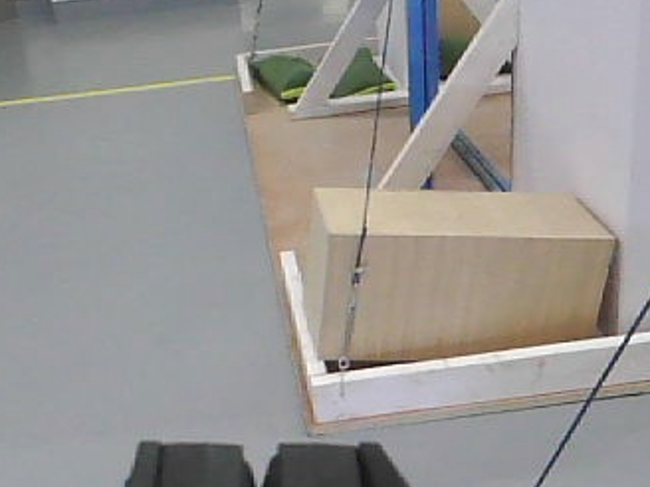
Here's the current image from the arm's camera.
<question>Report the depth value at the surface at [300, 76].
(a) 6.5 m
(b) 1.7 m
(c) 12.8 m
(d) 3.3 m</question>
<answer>(d)</answer>
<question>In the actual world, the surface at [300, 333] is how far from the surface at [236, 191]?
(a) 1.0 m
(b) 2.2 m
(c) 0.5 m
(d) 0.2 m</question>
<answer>(a)</answer>
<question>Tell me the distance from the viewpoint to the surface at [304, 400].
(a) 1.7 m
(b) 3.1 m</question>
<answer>(a)</answer>
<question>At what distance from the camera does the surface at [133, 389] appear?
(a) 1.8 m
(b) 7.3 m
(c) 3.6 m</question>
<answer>(a)</answer>
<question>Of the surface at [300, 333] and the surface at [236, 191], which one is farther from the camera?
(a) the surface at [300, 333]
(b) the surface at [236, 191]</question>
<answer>(b)</answer>
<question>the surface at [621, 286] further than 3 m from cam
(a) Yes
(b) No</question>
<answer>(b)</answer>
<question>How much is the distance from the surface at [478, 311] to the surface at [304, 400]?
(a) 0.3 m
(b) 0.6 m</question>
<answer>(a)</answer>
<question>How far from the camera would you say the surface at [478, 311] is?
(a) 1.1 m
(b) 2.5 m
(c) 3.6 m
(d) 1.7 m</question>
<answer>(d)</answer>
